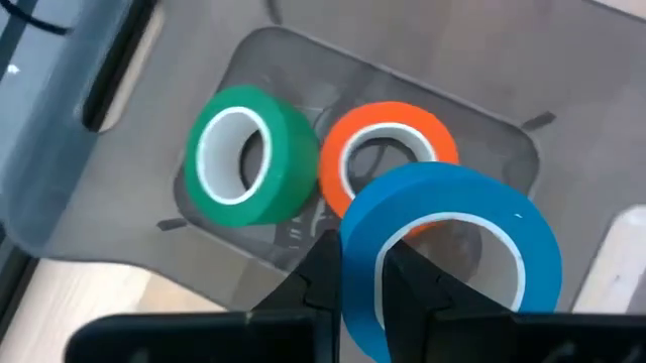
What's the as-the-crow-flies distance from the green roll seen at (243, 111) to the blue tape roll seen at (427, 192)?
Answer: The distance is about 8.4 centimeters.
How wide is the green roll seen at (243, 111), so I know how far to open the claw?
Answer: Around 6.1 centimeters across.
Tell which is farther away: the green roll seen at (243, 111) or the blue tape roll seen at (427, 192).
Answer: The green roll, I'd say.
